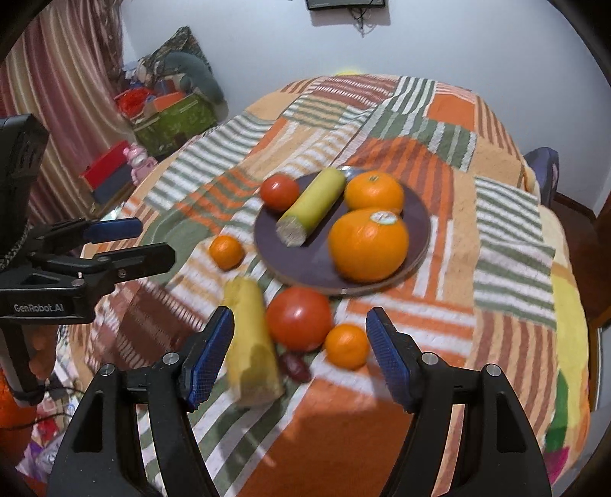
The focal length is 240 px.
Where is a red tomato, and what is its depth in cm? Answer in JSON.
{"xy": [300, 320], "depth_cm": 15.8}
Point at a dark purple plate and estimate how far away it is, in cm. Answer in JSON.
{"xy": [308, 264], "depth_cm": 22.9}
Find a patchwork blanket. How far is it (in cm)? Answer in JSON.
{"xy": [493, 290], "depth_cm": 17.4}
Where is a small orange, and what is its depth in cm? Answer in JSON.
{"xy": [346, 344], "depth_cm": 15.1}
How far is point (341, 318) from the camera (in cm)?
18.8
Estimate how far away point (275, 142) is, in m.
0.42
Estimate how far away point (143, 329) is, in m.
0.20
